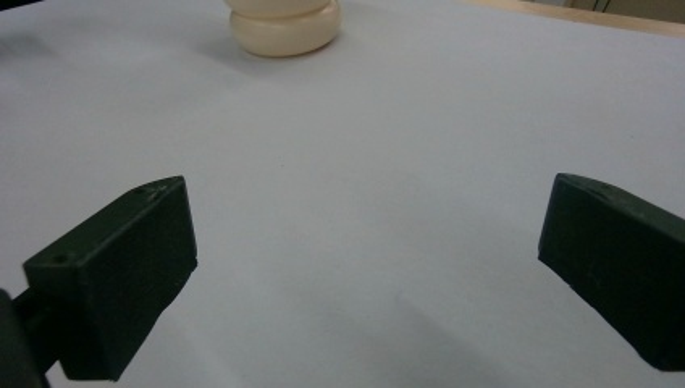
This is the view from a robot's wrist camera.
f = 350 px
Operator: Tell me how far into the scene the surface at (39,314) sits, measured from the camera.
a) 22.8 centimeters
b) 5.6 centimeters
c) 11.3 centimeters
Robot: b
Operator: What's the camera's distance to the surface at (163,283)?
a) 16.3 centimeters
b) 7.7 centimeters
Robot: b
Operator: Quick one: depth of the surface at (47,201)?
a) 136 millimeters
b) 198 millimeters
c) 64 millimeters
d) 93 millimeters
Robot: b
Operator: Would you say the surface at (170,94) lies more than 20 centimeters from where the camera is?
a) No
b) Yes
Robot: b
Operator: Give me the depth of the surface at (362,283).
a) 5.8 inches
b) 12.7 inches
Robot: a
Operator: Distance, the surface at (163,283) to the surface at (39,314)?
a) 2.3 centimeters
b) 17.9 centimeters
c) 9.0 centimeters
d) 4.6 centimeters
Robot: a
